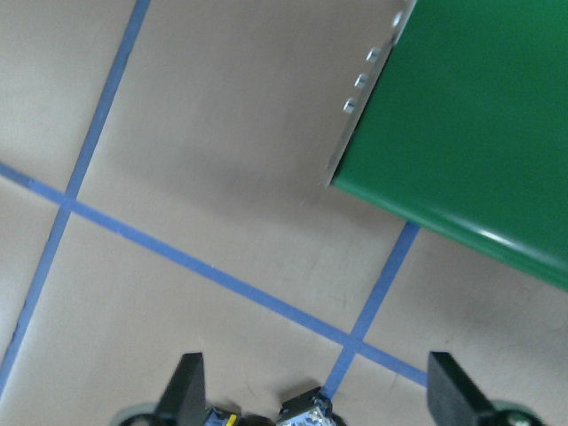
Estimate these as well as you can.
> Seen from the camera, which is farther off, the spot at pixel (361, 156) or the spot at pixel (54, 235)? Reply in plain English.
Of the spot at pixel (361, 156) and the spot at pixel (54, 235), the one farther from the camera is the spot at pixel (54, 235).
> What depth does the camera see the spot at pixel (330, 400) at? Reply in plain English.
From the viewpoint of this photo, the spot at pixel (330, 400) is 306 mm away.
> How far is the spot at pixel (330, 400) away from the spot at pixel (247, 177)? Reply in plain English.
Measured in 3D, the distance from the spot at pixel (330, 400) to the spot at pixel (247, 177) is 177 mm.
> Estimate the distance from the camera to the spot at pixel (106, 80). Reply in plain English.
Looking through the camera, the spot at pixel (106, 80) is about 303 mm away.
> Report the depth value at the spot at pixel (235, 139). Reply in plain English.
The estimated depth of the spot at pixel (235, 139) from the camera is 295 mm.
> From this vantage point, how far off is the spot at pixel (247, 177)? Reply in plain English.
The estimated depth of the spot at pixel (247, 177) from the camera is 297 mm.
